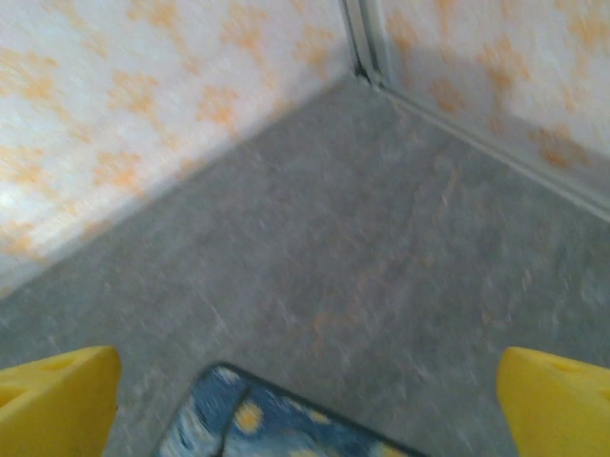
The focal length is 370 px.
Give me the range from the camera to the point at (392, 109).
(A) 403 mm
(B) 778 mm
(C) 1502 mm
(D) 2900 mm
A
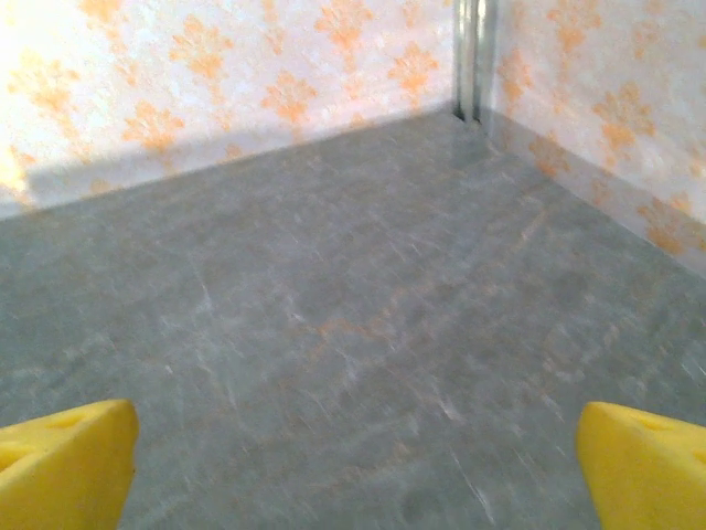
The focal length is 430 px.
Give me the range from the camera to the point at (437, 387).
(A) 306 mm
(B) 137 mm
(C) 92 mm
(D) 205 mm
D
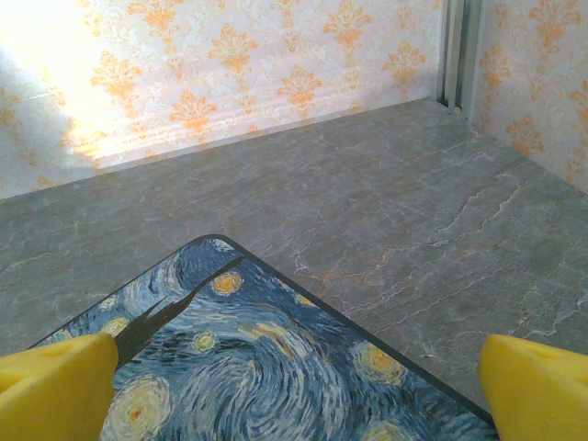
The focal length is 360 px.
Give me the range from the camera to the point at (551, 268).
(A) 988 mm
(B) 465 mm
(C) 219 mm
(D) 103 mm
C
